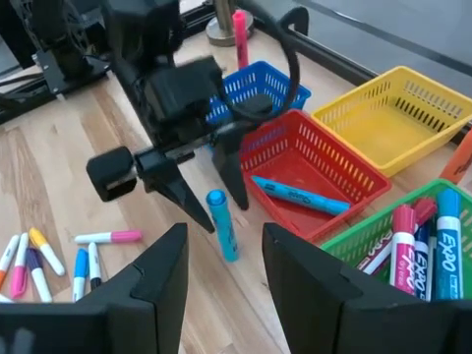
Do I correct left or right to get aligned with the red bin at (312,162)? Right.
my fingertips and the blue marker at (222,225): how far apart? 18.4 centimeters.
How far ahead of the fingertips, in the direction they point, is the red bin at (312,162)? 29.2 centimeters.
